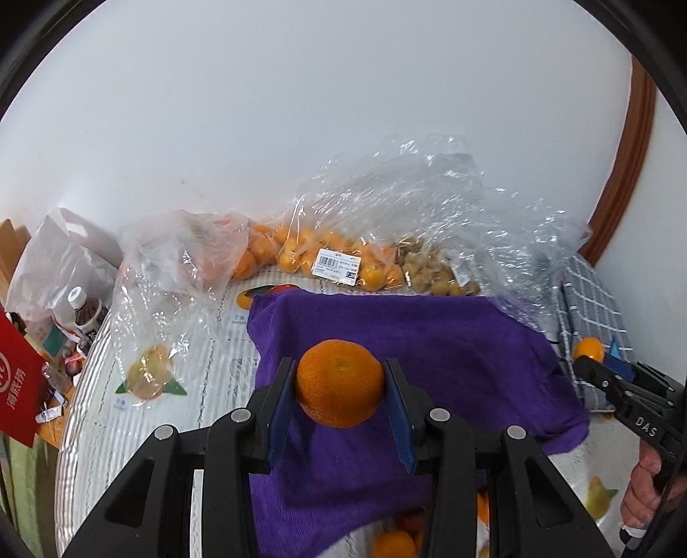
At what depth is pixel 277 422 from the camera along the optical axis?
7.7 cm

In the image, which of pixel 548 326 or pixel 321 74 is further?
pixel 548 326

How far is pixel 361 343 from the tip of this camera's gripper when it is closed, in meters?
0.15

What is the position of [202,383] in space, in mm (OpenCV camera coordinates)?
(-133, 83, 222)

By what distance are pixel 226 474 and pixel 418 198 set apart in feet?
1.24

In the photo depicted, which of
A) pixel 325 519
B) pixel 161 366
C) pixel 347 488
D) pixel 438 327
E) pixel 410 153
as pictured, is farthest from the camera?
pixel 438 327

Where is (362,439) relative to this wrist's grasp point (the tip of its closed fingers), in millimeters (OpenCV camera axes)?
(20, 87, 71)

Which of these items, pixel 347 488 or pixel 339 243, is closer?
pixel 347 488

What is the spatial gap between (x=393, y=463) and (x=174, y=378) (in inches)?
8.68

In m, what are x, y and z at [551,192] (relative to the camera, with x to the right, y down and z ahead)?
(0.431, -0.213, 0.376)

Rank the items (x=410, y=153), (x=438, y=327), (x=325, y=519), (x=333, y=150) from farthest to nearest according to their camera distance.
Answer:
1. (x=333, y=150)
2. (x=438, y=327)
3. (x=410, y=153)
4. (x=325, y=519)

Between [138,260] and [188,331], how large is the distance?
0.10 m

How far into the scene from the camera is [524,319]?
0.928ft

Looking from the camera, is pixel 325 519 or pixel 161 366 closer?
pixel 325 519

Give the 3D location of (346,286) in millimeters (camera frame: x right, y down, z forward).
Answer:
(9, -13, 339)

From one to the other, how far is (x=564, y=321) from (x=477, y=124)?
0.33 m

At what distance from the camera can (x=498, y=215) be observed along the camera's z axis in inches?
11.72

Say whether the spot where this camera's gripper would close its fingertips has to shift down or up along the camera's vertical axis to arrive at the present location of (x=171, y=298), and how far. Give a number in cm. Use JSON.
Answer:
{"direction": "up", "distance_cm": 3.3}

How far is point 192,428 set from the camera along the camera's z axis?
0.19m

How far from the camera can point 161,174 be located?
310mm

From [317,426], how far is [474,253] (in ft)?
0.95

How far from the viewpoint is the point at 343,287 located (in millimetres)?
338

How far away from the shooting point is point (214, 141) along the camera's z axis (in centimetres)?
29.4

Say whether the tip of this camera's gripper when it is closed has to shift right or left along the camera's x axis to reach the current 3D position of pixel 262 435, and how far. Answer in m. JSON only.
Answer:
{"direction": "left", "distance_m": 0.023}

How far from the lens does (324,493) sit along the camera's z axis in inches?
6.18

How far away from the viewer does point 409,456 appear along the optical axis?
67 mm

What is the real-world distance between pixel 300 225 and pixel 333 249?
0.06m
